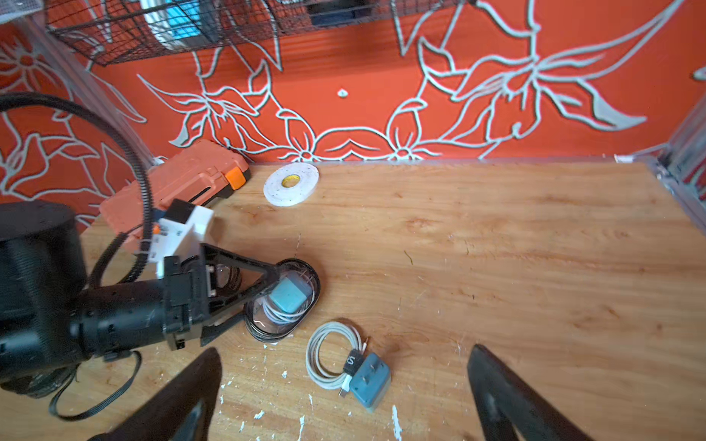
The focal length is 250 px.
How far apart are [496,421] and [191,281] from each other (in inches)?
9.45

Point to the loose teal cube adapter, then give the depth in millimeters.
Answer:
(370, 380), 259 millimeters

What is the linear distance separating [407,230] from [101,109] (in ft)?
2.66

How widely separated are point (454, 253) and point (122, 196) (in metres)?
0.67

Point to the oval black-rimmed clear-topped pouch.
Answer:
(283, 319)

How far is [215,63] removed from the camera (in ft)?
1.68

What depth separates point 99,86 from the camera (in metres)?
0.60

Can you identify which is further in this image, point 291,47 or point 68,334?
point 291,47

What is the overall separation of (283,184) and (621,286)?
0.56 metres

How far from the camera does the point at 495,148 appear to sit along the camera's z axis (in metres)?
0.53

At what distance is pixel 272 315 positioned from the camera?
0.34 meters

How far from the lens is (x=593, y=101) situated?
0.45m

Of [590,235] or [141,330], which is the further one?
[590,235]

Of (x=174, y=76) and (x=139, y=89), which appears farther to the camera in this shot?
(x=139, y=89)

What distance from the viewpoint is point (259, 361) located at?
0.33m

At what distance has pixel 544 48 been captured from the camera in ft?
1.37

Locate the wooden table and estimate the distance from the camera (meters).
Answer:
(502, 250), 0.380 meters

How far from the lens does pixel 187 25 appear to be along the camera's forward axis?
31.9cm

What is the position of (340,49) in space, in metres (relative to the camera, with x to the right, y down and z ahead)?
(-0.023, -0.294, 0.460)

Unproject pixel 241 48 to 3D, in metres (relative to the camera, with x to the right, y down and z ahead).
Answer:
(-0.217, -0.313, 0.481)
